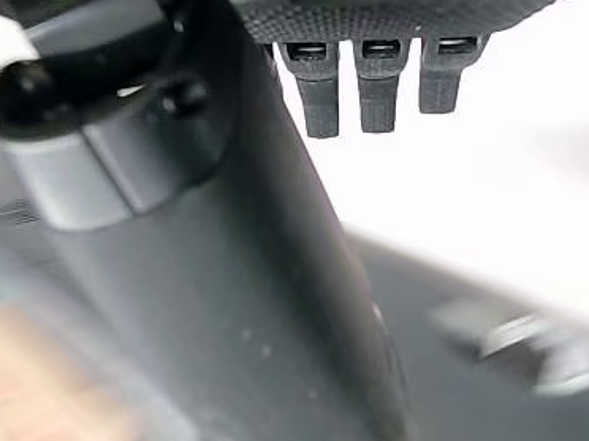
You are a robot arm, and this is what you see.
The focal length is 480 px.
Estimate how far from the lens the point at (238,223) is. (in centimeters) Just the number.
6.4

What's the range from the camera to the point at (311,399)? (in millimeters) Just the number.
79

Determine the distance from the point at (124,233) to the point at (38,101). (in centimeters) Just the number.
1.8

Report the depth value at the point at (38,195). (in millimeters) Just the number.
58

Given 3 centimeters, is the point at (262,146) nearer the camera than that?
no

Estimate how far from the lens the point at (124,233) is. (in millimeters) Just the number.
60

